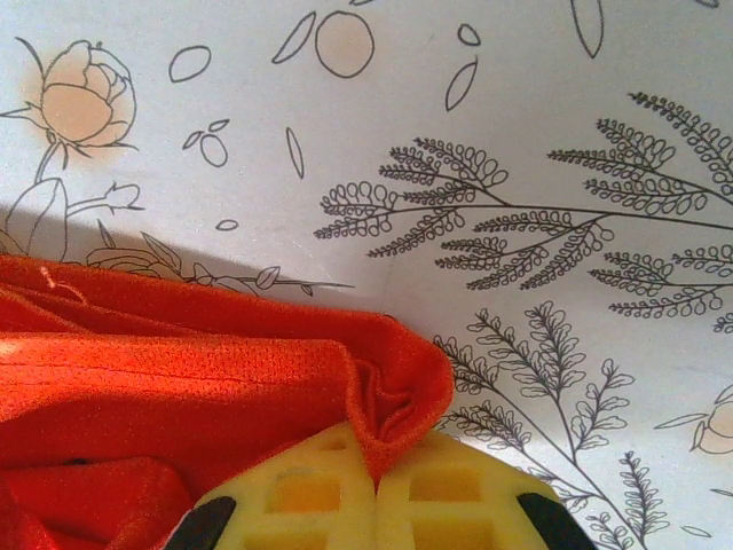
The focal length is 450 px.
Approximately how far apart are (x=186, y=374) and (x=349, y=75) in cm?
6.2

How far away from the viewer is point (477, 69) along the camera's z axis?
0.07 meters

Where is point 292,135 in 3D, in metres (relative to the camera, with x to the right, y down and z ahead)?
(-0.013, -0.023, 0.074)

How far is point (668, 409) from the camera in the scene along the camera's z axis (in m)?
0.09

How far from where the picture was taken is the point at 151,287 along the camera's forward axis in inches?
3.44

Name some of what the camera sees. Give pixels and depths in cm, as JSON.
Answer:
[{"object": "t-shirt", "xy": [172, 379], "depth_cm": 8.6}]

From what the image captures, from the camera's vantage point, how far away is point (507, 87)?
0.07 meters

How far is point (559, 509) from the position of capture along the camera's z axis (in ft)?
0.19

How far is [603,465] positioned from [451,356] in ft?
0.14

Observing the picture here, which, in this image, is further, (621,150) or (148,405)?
(148,405)

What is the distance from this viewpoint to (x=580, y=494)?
98mm

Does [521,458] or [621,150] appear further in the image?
[521,458]

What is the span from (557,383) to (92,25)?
0.10 metres

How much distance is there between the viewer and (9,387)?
8.8 centimetres

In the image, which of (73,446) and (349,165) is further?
(73,446)

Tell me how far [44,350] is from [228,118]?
57 millimetres

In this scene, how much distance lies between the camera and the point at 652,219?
0.07 metres

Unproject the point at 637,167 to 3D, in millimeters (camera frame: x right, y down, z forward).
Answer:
(42, -17, 69)
